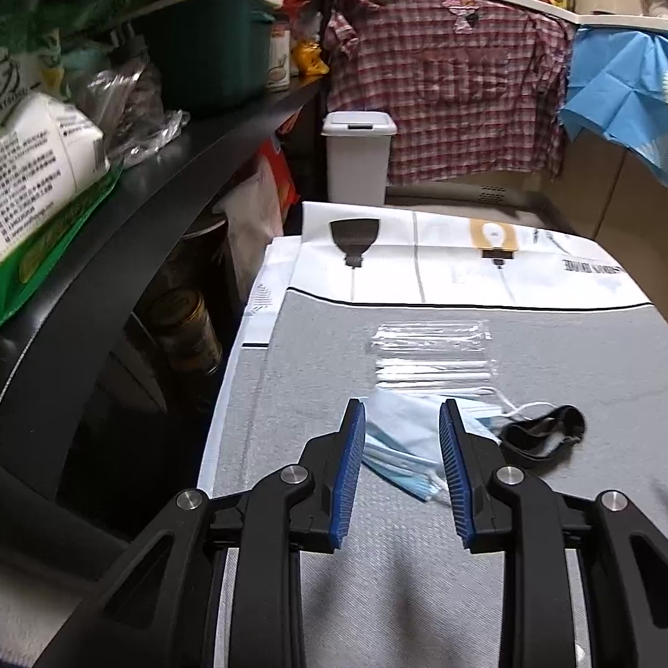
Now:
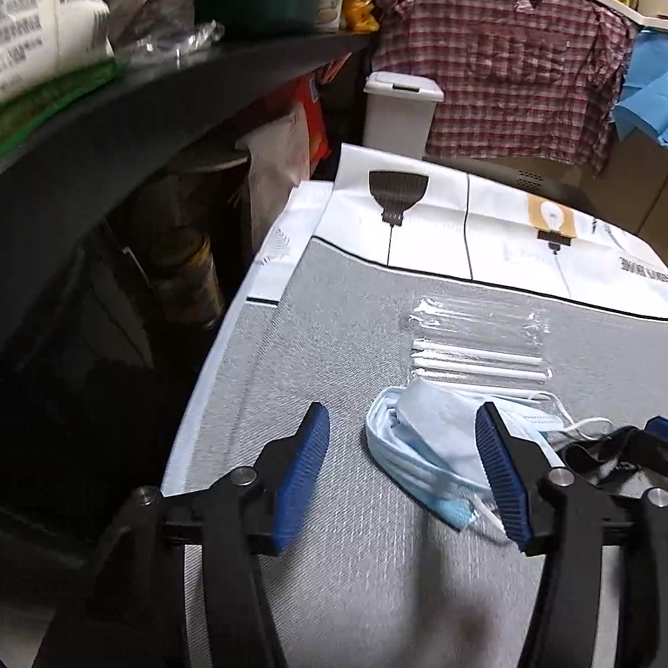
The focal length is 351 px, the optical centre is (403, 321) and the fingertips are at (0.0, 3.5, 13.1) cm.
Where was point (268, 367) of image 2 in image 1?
[266, 394]
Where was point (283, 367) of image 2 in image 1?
[277, 393]
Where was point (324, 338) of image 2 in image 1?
[306, 368]
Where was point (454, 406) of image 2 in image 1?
[410, 407]
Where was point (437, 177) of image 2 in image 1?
[387, 219]
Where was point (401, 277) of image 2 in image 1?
[364, 311]
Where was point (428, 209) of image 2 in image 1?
[382, 248]
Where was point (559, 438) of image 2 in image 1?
[503, 423]
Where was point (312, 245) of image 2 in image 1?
[289, 295]
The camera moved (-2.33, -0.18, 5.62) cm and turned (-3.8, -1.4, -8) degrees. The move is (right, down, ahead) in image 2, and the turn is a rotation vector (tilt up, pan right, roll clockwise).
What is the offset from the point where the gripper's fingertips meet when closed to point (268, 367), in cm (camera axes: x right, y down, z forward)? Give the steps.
Match in image 1: (266, 394)
Lens distortion: too large to triangulate
Estimated depth ≈ 17.2 cm
Right of the camera ≈ -7.0 cm
Down from the camera ≈ 2.4 cm
From the fingertips = (right, down, depth) - fingertips = (-7.0, 2.4, 17.2) - (0.0, 3.5, 13.1) = (-7.0, -1.1, 4.1) cm
Between the fingers? no
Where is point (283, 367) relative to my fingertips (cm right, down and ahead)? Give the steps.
Match in image 1: (277, 393)
Lens distortion: too large to triangulate
Estimated depth ≈ 17.5 cm
Right of the camera ≈ -6.3 cm
Down from the camera ≈ 2.4 cm
From the fingertips = (right, down, depth) - fingertips = (-6.3, 2.4, 17.5) - (0.0, 3.5, 13.1) = (-6.3, -1.1, 4.4) cm
Between the fingers? no
